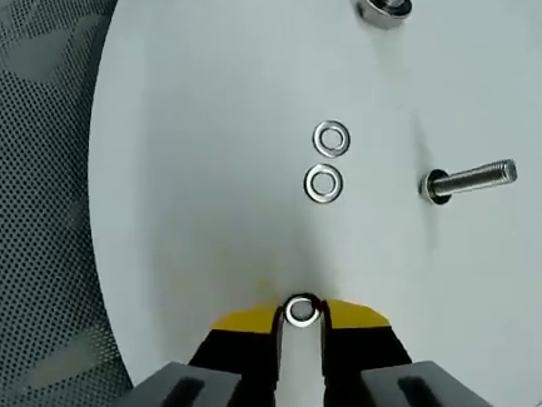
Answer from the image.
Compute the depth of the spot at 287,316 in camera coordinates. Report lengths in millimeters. 125 millimeters, roughly.
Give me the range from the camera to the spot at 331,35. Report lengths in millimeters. Maybe 138 millimeters.
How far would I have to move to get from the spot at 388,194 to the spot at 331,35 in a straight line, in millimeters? Estimated: 104 millimeters.
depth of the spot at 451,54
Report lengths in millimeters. It's roughly 136 millimeters from the lens.
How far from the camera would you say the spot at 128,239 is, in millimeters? It's roughly 131 millimeters from the lens.
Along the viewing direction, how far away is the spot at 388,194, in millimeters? That's 130 millimeters.
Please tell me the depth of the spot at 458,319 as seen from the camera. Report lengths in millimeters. Roughly 123 millimeters.
